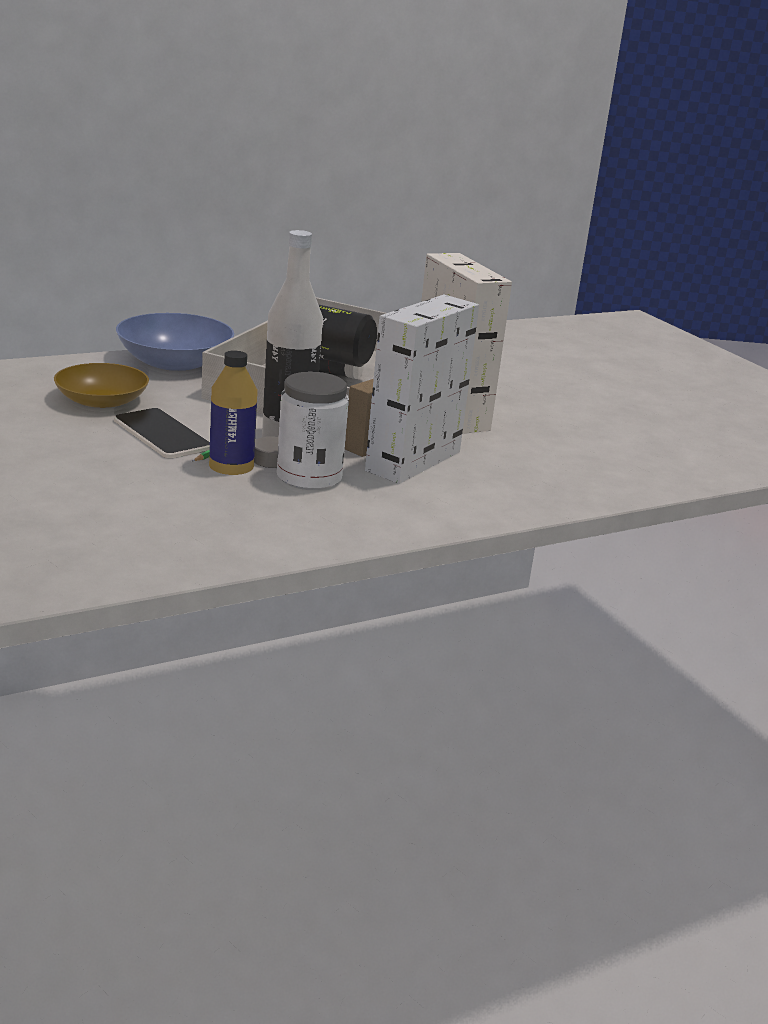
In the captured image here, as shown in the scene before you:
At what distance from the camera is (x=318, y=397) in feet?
5.008

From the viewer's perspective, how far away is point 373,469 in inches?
64.89

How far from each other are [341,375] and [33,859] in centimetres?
98.2

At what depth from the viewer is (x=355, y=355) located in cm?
188.0

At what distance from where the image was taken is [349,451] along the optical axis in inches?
67.49

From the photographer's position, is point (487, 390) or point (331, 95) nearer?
point (487, 390)

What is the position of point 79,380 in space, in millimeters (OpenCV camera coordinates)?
(-466, -201, 1824)

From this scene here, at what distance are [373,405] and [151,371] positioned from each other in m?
0.489

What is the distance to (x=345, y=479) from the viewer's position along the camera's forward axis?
5.340 feet

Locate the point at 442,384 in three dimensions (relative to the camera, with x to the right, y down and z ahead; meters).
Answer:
(0.080, -0.175, 1.638)

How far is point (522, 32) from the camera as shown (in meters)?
2.364

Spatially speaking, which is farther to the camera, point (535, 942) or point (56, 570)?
point (535, 942)

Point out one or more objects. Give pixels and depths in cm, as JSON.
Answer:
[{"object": "phone", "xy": [162, 433], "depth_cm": 168.9}, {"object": "bowl", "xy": [101, 384], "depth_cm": 183.7}]

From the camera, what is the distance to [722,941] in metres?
2.023

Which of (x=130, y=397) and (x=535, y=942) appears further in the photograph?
(x=535, y=942)

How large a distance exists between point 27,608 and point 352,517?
439mm

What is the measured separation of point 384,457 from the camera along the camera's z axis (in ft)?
5.348

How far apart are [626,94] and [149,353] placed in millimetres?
3468
